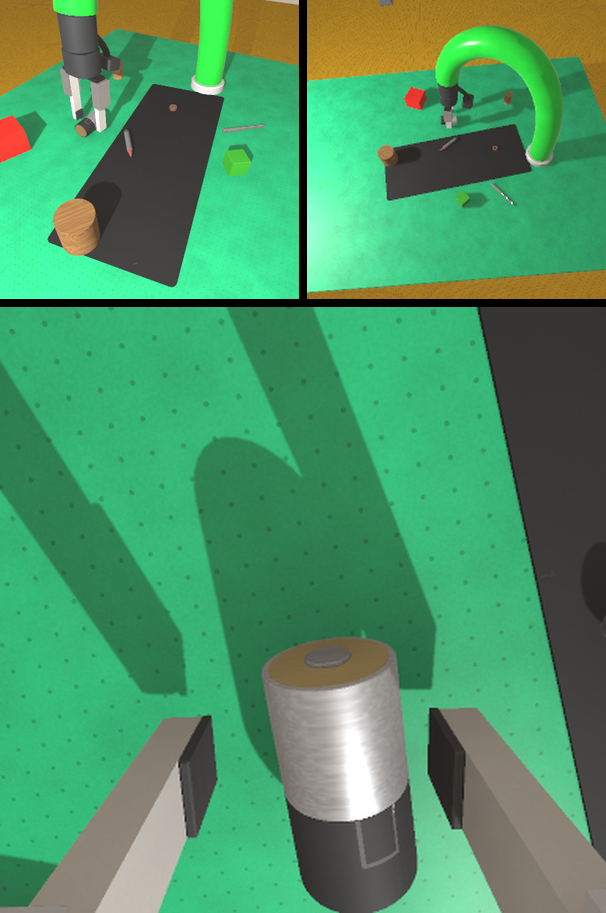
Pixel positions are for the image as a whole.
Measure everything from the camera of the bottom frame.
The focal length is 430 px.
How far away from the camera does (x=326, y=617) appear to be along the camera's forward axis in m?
0.120

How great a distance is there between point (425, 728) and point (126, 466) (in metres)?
0.110

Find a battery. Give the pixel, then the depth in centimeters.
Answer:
[345, 770], 9.5 centimeters

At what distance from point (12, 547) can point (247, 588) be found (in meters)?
0.064

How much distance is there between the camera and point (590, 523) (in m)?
0.110

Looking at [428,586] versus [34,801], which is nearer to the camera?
[428,586]

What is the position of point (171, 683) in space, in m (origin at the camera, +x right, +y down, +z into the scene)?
(-0.038, 0.021, 0.127)

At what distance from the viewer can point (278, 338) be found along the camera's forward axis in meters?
0.103

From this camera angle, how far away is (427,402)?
105mm

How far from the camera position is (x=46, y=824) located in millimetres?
141

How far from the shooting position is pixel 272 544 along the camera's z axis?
0.379 ft

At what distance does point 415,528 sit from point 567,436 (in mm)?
42

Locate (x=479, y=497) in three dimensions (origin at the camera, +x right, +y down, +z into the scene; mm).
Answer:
(46, -29, 111)

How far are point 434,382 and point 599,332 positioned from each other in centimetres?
3.8

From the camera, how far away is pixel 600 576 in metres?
0.114

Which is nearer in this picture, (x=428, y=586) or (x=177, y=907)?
(x=428, y=586)

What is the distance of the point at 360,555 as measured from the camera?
11.6cm
